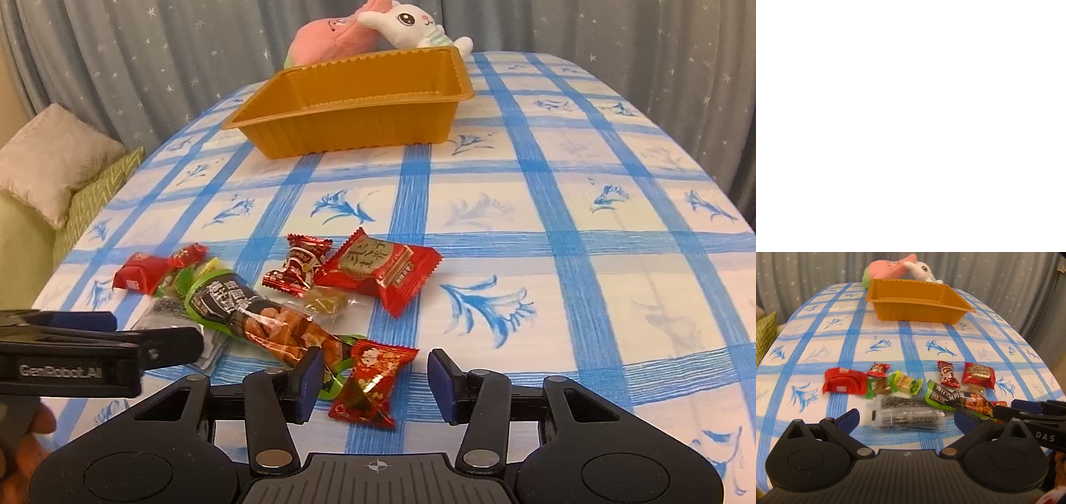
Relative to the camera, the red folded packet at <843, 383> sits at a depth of 17.5 cm.
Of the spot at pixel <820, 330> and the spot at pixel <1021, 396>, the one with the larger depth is the spot at pixel <820, 330>.
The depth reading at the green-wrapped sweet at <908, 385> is 19.6 cm.
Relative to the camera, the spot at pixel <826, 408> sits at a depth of 16.6 cm.
